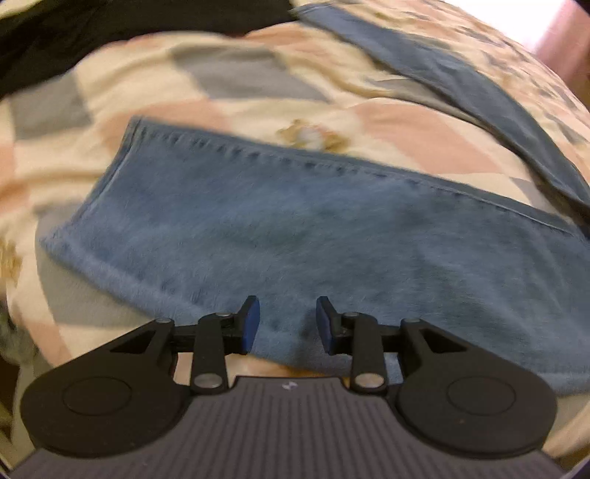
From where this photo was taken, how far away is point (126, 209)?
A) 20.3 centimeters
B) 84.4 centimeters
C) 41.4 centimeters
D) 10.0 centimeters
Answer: A
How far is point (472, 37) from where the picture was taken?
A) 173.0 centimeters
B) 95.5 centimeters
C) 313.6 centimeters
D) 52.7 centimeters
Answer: D
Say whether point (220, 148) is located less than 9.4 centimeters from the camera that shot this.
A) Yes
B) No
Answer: B
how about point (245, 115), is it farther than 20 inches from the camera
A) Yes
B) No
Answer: B
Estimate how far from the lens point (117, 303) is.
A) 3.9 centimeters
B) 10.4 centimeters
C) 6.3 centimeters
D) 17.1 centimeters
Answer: D
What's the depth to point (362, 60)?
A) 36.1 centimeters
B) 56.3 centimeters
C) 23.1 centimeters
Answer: A
